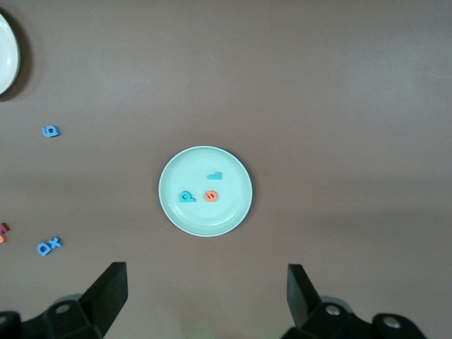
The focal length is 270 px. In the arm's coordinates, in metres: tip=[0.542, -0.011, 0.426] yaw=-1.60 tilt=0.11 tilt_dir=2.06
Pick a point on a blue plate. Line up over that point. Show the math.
Blue plate: at (205, 186)
Where the gripper would land: (239, 166)
Gap right in the picture ≈ -0.075 m
Gap up in the picture ≈ -0.048 m
Picture right, in the arm's axes = (cos(yaw), sin(yaw)) = (cos(-1.60), sin(-1.60)) = (-0.029, -1.000)
Picture up, in the arm's axes = (-sin(yaw), cos(yaw)) = (1.000, -0.029)
Move = gap right × picture right + gap up × picture up = -0.075 × (-0.029, -1.000) + (-0.048) × (1.000, -0.029) = (-0.046, 0.076) m
New position = tip + move = (0.542, -0.011) + (-0.046, 0.076) = (0.496, 0.065) m
Distance to move = √((-0.046)² + 0.076²) = 0.089 m
Already lined up (within 0.02 m)? 0.089 ≥ 0.02, so no
